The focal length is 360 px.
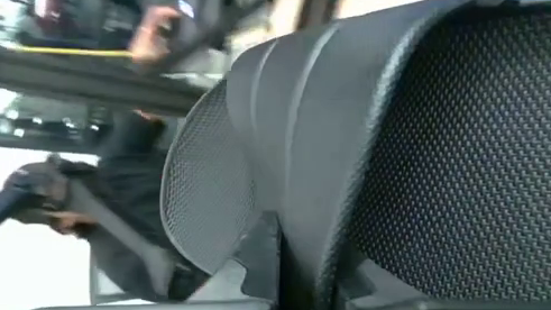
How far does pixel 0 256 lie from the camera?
216.8 cm

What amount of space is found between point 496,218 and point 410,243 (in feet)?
0.09

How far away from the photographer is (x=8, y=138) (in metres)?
2.81

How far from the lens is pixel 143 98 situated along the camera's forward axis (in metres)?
0.39

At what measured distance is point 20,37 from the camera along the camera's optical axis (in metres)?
2.69

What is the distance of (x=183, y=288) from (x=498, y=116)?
0.48 meters

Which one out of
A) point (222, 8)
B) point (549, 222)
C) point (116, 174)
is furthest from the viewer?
point (116, 174)

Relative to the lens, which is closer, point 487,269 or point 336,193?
point 336,193

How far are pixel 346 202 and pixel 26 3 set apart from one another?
3.40 m

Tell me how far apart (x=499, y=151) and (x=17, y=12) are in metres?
3.40

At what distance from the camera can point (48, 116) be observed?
116.46 inches

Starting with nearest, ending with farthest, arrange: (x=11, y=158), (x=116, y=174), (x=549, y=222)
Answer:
1. (x=549, y=222)
2. (x=116, y=174)
3. (x=11, y=158)

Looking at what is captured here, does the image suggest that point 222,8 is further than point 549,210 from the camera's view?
Yes

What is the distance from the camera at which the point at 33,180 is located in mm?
569

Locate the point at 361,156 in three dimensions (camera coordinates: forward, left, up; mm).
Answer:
(72, -17, 0)

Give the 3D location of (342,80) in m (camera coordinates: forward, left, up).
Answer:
(0.084, -0.015, 0.017)

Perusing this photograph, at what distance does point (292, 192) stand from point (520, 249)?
73 millimetres

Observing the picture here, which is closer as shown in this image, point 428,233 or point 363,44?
point 363,44

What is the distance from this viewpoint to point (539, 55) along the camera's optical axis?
4.24 inches

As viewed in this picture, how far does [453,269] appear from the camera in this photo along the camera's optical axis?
115 mm

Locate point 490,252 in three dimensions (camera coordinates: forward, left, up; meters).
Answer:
(0.112, -0.065, -0.030)

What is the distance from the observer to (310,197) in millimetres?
84

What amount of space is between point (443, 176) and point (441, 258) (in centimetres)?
2.6
